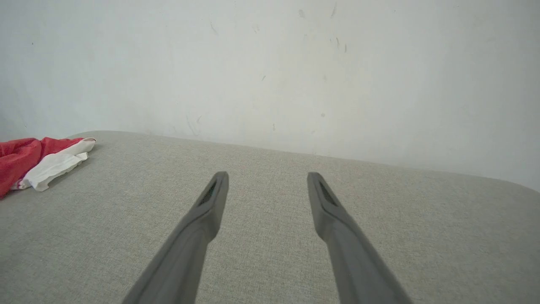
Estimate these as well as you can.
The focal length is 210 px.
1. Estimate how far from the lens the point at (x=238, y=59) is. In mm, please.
494 mm
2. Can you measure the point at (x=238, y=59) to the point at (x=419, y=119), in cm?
43.9 cm
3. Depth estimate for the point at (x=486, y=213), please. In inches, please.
11.3 in
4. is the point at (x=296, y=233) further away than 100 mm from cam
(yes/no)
yes
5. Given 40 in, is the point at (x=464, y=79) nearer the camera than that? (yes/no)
yes
